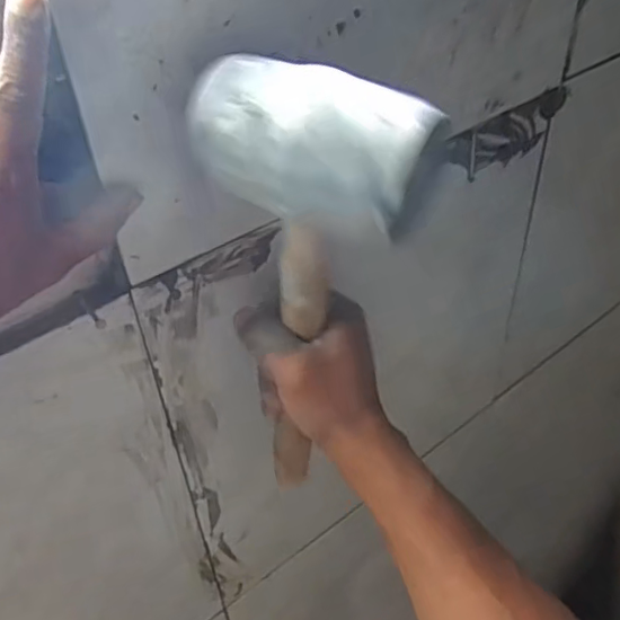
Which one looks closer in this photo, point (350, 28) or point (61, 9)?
point (61, 9)

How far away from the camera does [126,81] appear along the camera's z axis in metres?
0.317

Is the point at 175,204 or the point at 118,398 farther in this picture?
the point at 118,398

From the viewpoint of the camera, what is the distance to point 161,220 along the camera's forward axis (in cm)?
36.7

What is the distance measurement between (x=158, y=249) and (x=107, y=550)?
0.248m

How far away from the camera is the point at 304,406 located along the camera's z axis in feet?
1.221

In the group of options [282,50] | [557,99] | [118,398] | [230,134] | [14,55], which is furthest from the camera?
[557,99]

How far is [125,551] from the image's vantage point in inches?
19.58

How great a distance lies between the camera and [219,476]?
0.529 m

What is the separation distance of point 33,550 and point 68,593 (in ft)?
0.214

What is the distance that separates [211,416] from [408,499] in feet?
0.568

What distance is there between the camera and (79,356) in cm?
38.1

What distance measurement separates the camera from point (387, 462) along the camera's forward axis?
37.4cm

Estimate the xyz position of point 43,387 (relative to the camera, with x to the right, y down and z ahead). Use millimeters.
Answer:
(-153, 44, 378)

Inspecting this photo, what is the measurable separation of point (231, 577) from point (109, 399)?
288 millimetres

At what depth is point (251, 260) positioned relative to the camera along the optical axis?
433 mm

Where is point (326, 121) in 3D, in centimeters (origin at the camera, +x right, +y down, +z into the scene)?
(0.7, -7.9, 27.7)

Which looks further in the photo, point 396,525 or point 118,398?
point 118,398

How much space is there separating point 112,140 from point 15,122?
6.1 centimetres

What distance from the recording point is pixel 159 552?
1.721ft

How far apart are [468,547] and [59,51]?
32.0 centimetres

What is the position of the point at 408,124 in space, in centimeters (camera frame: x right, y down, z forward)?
(4.1, -7.7, 27.3)

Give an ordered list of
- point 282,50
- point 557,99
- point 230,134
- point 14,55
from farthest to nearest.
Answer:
point 557,99 > point 282,50 > point 230,134 > point 14,55
